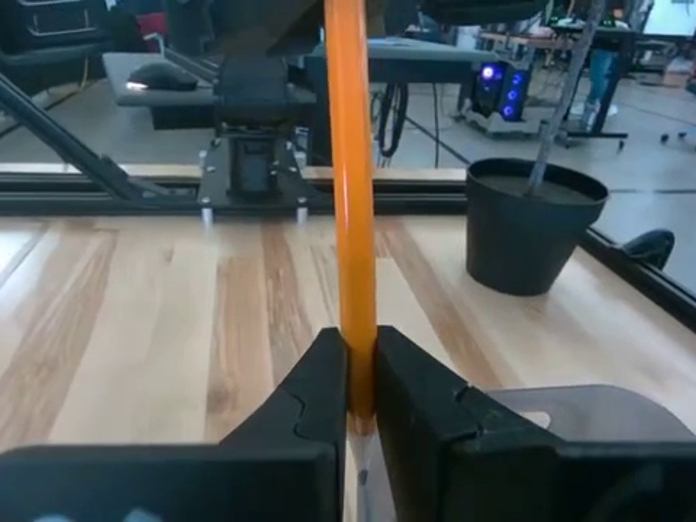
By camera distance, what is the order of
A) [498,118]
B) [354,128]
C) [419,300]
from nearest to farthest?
[354,128] → [419,300] → [498,118]

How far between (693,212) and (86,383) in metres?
3.93

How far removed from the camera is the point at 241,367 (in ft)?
1.09

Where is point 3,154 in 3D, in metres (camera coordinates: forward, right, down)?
(3.089, -2.379, -0.738)

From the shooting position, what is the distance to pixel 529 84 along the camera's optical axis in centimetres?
520.4

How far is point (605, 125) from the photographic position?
17.000ft

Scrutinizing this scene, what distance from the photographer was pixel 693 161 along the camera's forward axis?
441.1cm

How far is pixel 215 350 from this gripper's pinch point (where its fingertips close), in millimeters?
261

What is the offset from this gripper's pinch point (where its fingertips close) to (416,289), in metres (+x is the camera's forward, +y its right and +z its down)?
(0.343, 0.061, 0.007)

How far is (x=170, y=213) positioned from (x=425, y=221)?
12.14 inches

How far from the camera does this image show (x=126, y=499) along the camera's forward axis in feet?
0.12

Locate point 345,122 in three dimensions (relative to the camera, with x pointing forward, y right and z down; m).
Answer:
(0.101, -0.001, -0.029)

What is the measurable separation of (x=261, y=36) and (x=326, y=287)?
0.32 metres

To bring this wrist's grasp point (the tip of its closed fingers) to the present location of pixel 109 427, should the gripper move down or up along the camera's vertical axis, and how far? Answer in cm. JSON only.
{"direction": "down", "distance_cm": 8.1}

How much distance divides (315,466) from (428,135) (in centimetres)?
467.2

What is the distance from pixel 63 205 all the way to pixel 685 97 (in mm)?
6290

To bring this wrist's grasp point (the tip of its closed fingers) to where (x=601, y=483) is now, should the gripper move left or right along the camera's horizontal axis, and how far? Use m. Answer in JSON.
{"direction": "right", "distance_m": 0.017}

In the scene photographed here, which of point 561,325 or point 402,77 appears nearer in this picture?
point 561,325

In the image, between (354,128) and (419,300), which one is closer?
(354,128)

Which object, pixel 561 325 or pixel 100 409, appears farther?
pixel 561 325

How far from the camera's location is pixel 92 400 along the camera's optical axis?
0.29 metres

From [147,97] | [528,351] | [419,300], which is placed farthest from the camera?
[147,97]

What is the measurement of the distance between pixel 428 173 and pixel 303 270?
0.35 meters

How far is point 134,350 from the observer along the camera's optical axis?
0.34m

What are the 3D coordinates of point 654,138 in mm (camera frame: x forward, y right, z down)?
(5138, 3172, -1272)

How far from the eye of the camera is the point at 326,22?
96 mm

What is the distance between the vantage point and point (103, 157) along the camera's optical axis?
19.69 inches
